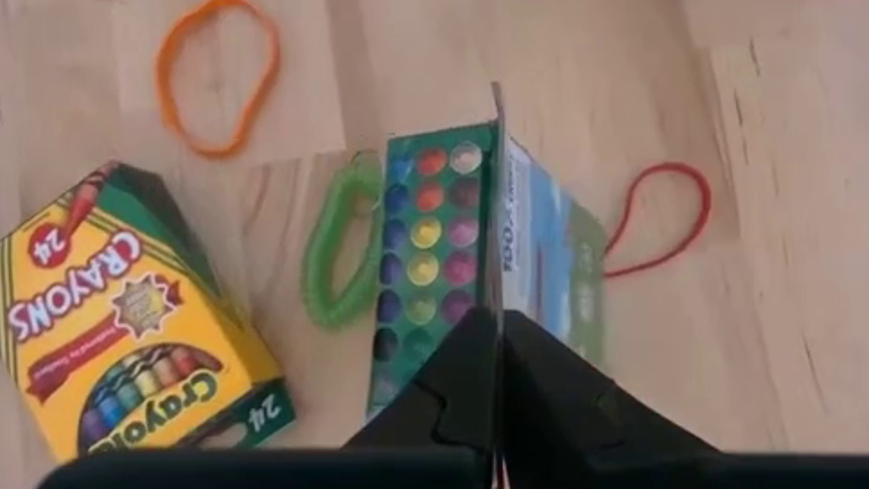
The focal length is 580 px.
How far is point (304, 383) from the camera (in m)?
0.218
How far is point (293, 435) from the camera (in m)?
0.216
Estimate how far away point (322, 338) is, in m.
0.220
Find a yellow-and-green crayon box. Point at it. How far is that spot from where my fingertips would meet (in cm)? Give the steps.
Where the fingertips would meet: at (505, 330), depth ≈ 10.9 cm
Yellow-and-green crayon box: at (142, 369), depth ≈ 19.7 cm
Forward = object depth - fingertip depth = 19.7 - 10.9 = 8.8 cm
Right of the fingertips ≈ -11.5 cm
Down from the fingertips ≈ 2.9 cm
Total distance = √(forward² + right² + down²) = √(8.8² + (-11.5)² + 2.9²) = 14.8 cm
